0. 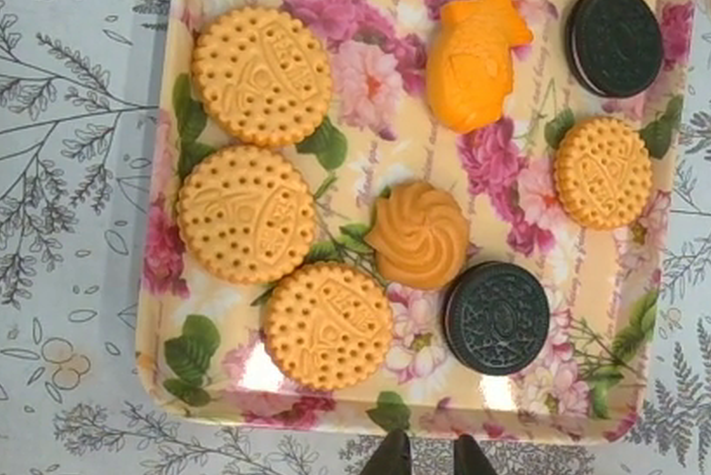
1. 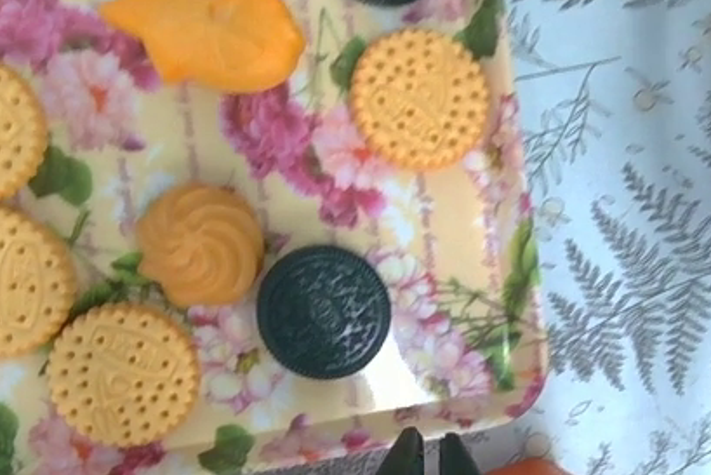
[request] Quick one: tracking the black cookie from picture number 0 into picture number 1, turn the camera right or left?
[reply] left
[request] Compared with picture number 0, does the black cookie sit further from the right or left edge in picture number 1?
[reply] right
